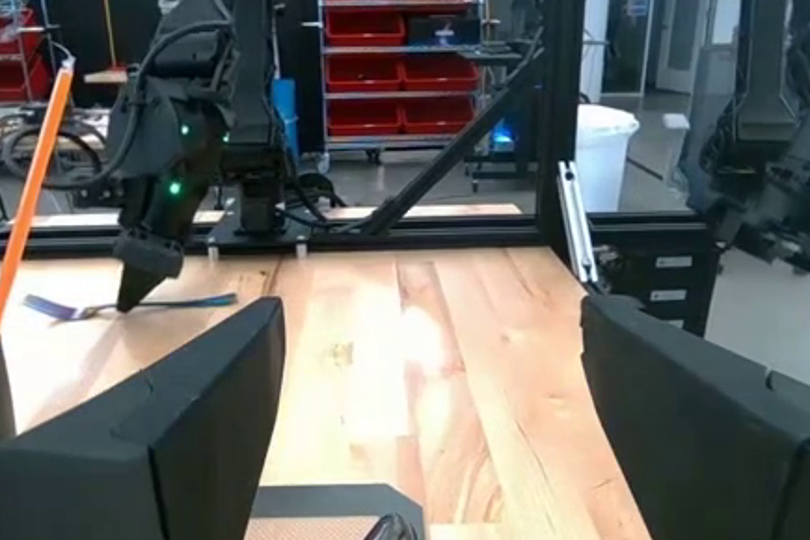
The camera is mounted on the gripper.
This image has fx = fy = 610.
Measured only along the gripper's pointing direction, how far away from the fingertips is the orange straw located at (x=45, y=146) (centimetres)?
Roughly 16.5 centimetres.
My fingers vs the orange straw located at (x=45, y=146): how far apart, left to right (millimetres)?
My estimate is 160 millimetres left.
